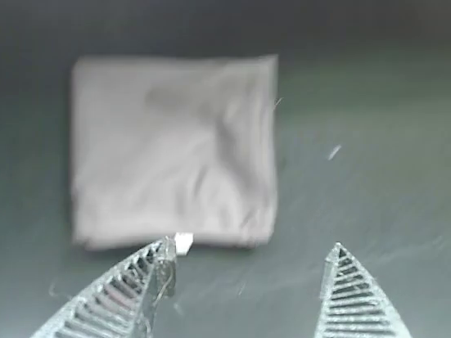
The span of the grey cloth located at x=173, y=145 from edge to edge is 17 cm.
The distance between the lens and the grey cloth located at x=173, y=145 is 30 cm.
